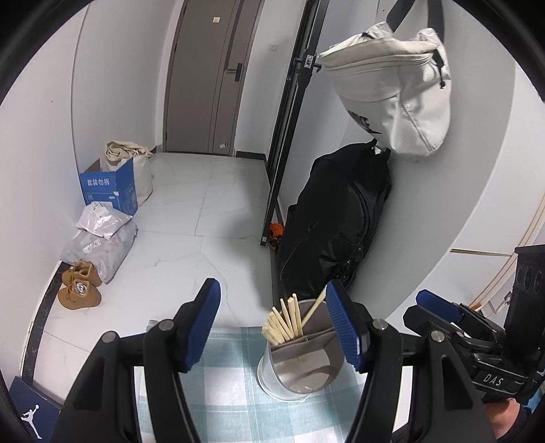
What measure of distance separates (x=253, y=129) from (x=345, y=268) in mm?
2085

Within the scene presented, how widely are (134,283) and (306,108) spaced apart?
4.157 ft

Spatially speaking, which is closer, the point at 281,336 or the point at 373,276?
the point at 281,336

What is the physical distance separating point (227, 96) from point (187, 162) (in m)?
0.808

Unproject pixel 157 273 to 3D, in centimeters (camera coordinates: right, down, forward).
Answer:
(-55.0, 19.5, 89.3)

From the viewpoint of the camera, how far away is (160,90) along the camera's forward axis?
1.590 metres

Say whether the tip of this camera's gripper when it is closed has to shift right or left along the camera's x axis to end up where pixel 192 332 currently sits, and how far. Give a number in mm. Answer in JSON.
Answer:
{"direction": "left", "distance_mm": 32}

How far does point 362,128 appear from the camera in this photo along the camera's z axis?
0.527 metres

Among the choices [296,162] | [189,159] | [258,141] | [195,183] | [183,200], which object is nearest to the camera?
[296,162]

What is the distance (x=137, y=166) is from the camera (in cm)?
108.2

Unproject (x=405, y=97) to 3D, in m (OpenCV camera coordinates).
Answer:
(0.206, -0.208, 0.225)

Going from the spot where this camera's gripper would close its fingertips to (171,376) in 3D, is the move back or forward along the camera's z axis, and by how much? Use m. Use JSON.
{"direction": "back", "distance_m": 0.081}

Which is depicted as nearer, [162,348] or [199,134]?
[162,348]

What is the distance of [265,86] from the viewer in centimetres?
179.3

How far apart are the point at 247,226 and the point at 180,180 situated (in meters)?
0.798

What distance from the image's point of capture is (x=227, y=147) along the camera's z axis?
7.268 feet

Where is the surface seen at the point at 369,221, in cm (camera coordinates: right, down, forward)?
(19.4, -2.3, 38.6)

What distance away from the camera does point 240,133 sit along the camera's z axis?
212.5 cm

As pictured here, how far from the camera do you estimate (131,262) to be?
893 millimetres

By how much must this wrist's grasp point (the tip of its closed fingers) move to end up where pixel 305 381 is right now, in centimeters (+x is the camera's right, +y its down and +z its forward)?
(4.6, 16.7, 10.2)

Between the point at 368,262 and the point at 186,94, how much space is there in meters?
2.280

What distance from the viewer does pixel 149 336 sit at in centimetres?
6.5

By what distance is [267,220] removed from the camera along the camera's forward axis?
111.0 centimetres

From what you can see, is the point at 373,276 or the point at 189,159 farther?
the point at 189,159

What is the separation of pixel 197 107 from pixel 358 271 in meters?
2.214

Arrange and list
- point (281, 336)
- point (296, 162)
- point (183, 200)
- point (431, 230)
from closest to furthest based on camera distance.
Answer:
1. point (281, 336)
2. point (431, 230)
3. point (296, 162)
4. point (183, 200)

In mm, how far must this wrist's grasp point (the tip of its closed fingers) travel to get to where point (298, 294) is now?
450
